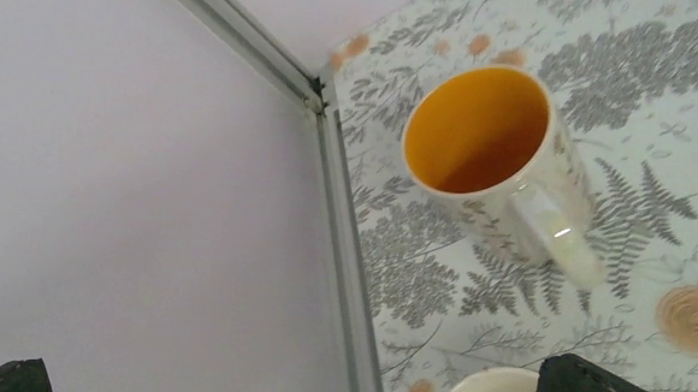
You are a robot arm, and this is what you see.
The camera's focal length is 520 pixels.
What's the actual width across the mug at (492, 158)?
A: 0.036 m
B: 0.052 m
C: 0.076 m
C
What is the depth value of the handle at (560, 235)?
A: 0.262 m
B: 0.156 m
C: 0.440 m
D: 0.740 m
A
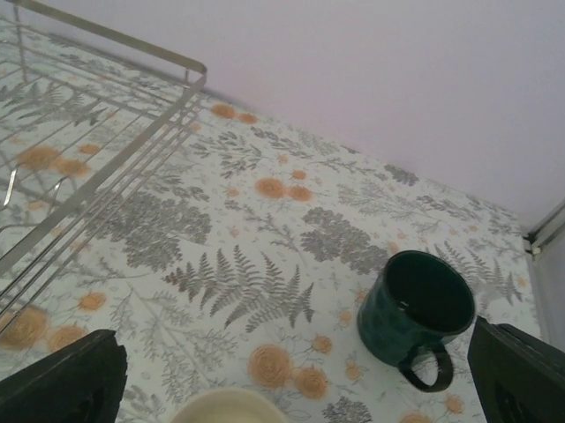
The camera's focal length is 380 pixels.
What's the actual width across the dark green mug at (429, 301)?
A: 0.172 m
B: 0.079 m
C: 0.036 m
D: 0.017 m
B
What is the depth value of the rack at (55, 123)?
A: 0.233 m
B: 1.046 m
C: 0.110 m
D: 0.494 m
D
